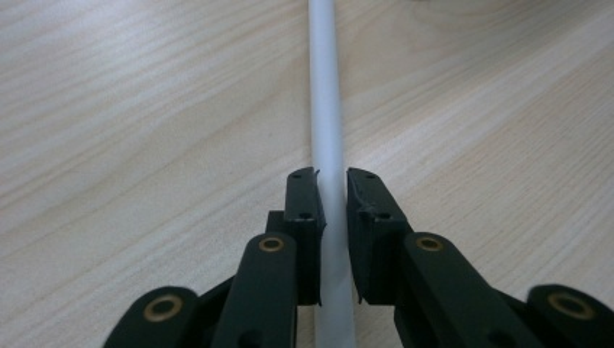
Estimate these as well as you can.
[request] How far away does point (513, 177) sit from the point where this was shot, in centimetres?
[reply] Roughly 13.1 cm.
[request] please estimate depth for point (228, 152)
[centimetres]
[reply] Approximately 12.6 cm.
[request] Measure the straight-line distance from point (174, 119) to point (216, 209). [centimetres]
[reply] Looks like 4.4 cm.
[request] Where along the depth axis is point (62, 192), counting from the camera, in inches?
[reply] 4.5 in, roughly.
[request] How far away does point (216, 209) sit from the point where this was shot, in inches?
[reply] 4.6 in or so.
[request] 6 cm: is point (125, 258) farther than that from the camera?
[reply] yes
